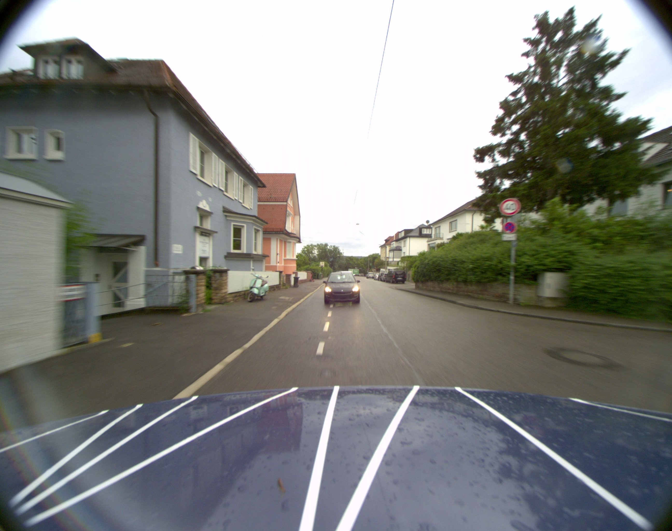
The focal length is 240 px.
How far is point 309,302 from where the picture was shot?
1237 centimetres

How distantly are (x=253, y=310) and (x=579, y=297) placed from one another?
34.7 feet

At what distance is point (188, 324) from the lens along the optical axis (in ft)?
21.1

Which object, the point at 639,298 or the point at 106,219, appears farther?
the point at 106,219

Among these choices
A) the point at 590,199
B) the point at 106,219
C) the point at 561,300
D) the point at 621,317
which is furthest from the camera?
the point at 590,199

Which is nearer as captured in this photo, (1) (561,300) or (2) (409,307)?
(1) (561,300)

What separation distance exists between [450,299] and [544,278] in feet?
12.9

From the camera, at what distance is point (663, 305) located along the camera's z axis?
18.3 feet

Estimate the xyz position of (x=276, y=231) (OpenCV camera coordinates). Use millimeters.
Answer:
(-5911, -3536, 22969)

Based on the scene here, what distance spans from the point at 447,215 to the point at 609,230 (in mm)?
38626

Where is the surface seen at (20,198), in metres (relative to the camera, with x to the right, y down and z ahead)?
(-4.23, -0.92, 3.15)

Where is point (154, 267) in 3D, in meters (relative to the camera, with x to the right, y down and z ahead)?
(-6.57, -0.02, 8.47)

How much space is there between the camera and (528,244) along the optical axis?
8.71 metres

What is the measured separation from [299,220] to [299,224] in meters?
0.58

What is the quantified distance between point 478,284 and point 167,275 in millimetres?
12476

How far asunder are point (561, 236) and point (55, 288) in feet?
43.6

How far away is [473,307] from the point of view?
8.84 m

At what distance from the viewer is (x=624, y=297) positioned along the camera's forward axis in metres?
6.05

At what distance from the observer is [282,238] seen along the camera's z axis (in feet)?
82.6

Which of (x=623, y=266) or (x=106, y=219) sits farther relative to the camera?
(x=106, y=219)

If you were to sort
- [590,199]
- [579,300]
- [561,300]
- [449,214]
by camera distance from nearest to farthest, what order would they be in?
[579,300] → [561,300] → [590,199] → [449,214]

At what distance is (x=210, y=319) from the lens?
716 centimetres

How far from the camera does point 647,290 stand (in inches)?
226
